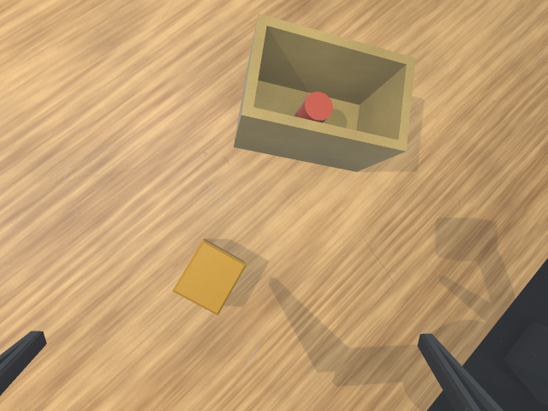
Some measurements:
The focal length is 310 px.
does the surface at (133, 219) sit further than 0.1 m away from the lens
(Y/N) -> Y
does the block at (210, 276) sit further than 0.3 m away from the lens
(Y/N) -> N
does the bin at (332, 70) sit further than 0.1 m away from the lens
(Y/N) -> Y
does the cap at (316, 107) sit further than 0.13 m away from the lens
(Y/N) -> Y
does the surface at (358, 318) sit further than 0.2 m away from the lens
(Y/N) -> Y
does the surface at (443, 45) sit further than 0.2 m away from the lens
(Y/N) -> Y
